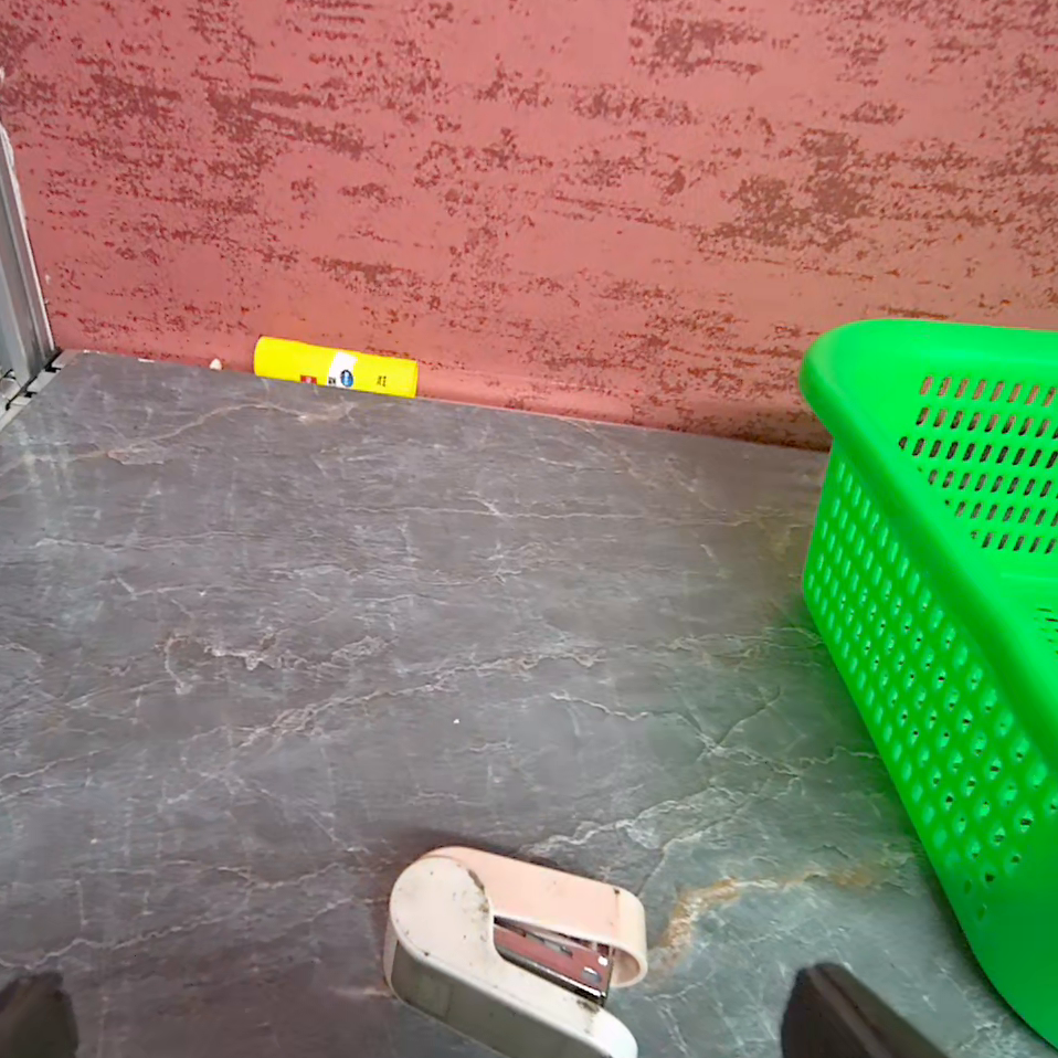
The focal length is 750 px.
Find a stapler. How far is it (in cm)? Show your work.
Position in the image: (512, 940)
Opposite edges: (386, 932), (609, 992)
Size in the image = sqrt((609 - 386)^2 + (992 - 932)^2) = 231 px
Physical size ≈ 5.6 cm
Distance from the camera = focal length * physical size / size in the image = 750 * 5.6 / 231 = 18.2 cm
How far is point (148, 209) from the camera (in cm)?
41.5
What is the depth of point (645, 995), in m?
0.200
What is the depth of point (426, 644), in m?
0.286
